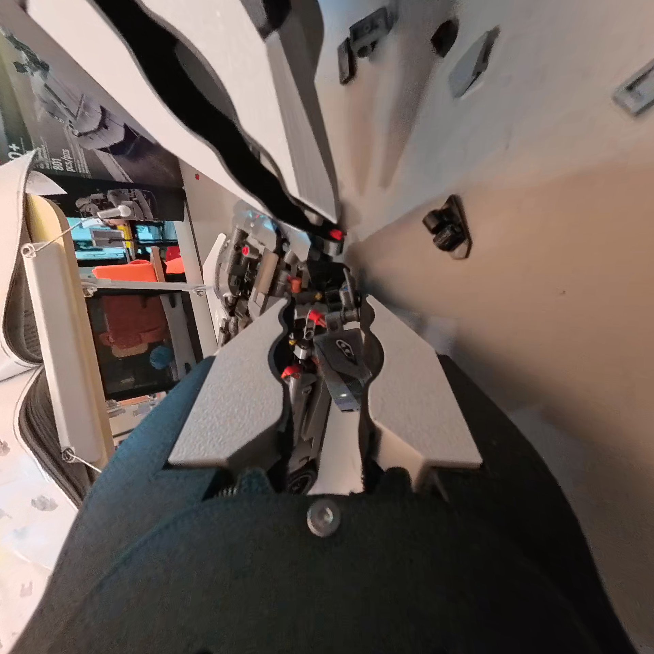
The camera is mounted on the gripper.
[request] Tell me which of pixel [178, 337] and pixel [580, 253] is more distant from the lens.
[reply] pixel [178, 337]
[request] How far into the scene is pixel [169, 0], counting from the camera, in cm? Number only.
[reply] 6.5
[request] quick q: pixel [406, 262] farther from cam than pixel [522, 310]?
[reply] Yes
